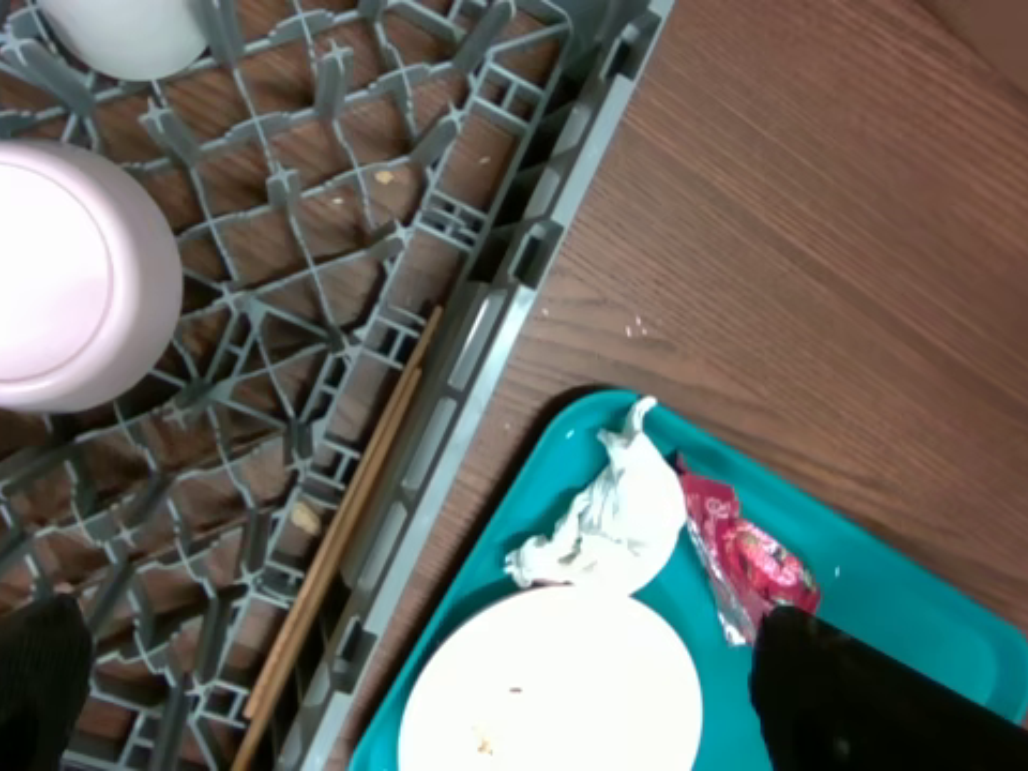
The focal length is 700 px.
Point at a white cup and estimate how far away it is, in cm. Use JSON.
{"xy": [20, 249], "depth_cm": 25.8}
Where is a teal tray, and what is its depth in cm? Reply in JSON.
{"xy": [889, 602], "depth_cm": 46.3}
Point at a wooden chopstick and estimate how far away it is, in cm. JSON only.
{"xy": [277, 671], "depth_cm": 37.7}
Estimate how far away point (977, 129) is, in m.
0.436
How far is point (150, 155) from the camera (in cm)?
34.5
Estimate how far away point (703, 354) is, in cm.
41.9
